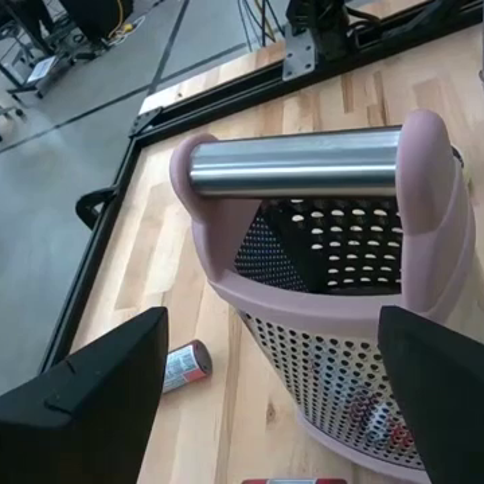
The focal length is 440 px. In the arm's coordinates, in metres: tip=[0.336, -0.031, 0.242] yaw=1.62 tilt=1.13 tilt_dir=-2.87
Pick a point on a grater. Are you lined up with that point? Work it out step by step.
Grater: at (320, 360)
Spot straight below the gripper: below the image
Error right in the image ≈ -0.015 m
Error up in the image ≈ 0.037 m
Image right, in the arm's axes = (cos(yaw), sin(yaw)) = (cos(1.62), sin(1.62)) = (-0.049, 0.999)
Image up, in the arm's axes = (-sin(yaw), cos(yaw)) = (-0.999, -0.049)
Move = error right · image right + error up · image up = -0.015 · (-0.049, 0.999) + 0.037 · (-0.999, -0.049) = (-0.036, -0.017) m
New position = tip + move = (0.336, -0.031) + (-0.036, -0.017) = (0.300, -0.048) m
Length of the move = √((-0.036)² + (-0.017)²) = 0.040 m
Lined up (within 0.02 m)? 0.040 ≥ 0.02, so no
